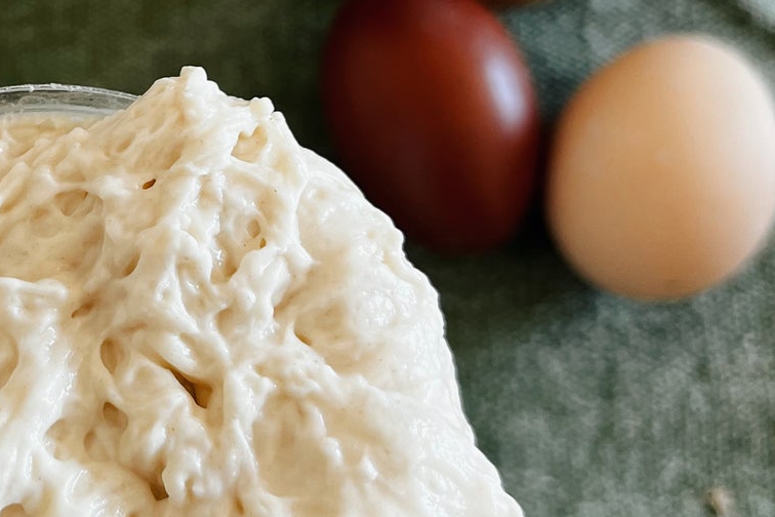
Does a 2 cm opening suffice to grasp the brown egg @ (667, 169) across its width?
no

Work out how far the dark maroon egg @ (432, 112) is from the camera's viewpoint. Use centimetres. Use a full sentence.
The dark maroon egg @ (432, 112) lies at roughly 40.9 cm from the camera.

